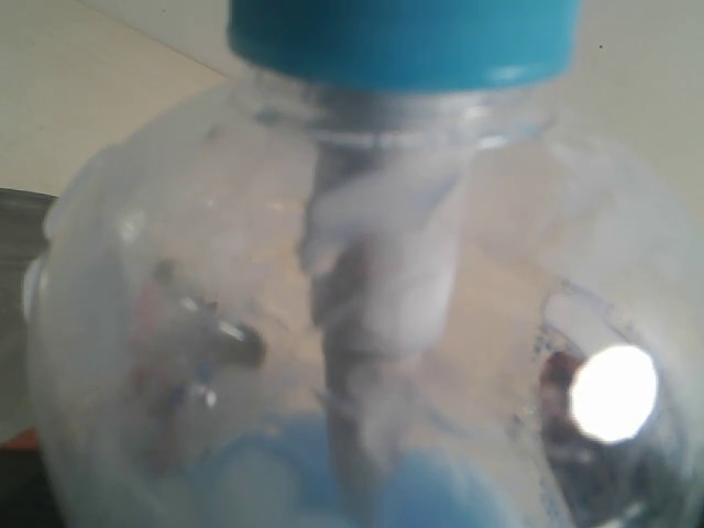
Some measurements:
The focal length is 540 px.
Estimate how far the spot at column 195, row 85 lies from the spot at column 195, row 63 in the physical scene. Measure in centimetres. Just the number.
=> 5.8
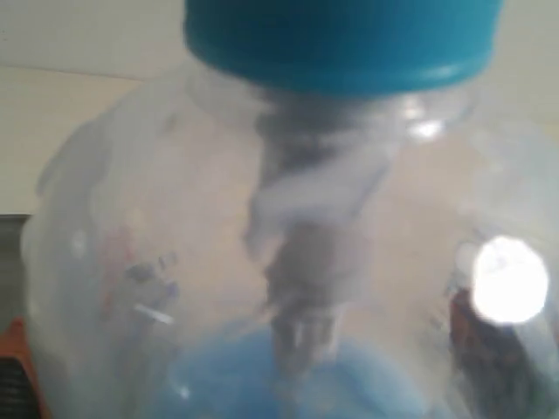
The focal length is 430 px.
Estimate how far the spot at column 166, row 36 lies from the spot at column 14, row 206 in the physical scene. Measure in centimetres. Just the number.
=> 26.9
